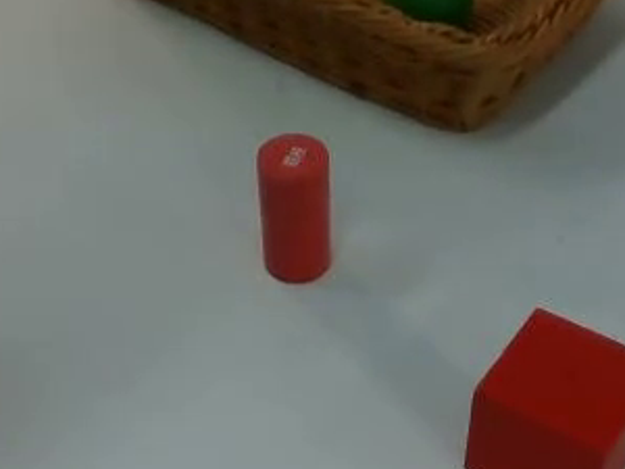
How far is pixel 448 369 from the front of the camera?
51.2 cm

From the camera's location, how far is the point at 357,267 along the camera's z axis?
553mm

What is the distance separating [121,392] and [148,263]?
74 millimetres

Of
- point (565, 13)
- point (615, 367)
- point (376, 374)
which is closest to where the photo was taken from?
point (615, 367)

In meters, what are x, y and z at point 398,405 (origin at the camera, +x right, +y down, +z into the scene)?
(0.034, 0.067, 0.498)

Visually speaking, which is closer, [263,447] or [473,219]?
[263,447]

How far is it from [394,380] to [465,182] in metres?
0.125

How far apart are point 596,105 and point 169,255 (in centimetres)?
22.4

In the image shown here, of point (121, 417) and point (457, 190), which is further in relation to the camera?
point (457, 190)

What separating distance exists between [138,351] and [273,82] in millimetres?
186

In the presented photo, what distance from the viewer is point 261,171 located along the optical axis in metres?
0.510

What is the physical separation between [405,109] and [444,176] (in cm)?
4.6

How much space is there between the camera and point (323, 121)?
626mm

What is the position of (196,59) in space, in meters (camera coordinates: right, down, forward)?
(-0.059, -0.089, 0.662)

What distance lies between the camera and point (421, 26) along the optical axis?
0.567m

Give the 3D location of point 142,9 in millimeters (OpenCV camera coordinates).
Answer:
(-91, -120, 694)

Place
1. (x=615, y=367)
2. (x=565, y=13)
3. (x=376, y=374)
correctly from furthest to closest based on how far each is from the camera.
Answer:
(x=565, y=13) > (x=376, y=374) > (x=615, y=367)

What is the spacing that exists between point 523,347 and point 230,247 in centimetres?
15.9

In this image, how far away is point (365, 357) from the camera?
51.6 cm

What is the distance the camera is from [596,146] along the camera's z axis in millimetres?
612

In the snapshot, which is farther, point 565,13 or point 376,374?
point 565,13

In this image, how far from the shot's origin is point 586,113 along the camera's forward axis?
2.066ft

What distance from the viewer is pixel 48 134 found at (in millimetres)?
618
